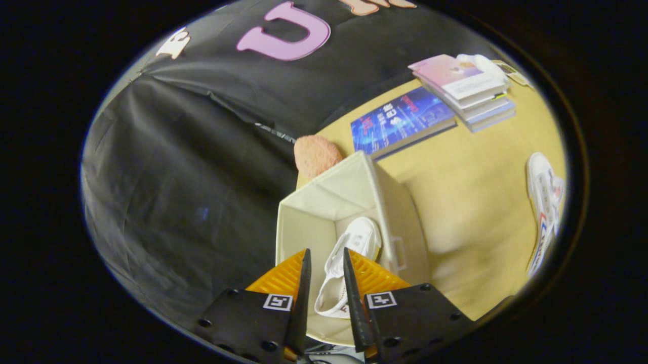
> Please determine whether the surface at (255,88) is closer to the camera than the surface at (434,123).
no
> Does the surface at (345,135) or the surface at (279,136) sit farther from the camera?
the surface at (279,136)
> Can you tell how much farther the camera is from the surface at (314,251) than from the surface at (388,217)? Give it in centimetres.
14.7 cm
> Report the point-to-point distance between the surface at (279,136) and the surface at (345,135). Give it in centimetres.
41.1 cm
> Estimate the distance from the camera to the surface at (342,213). Give it in centimetres.
34.6 cm
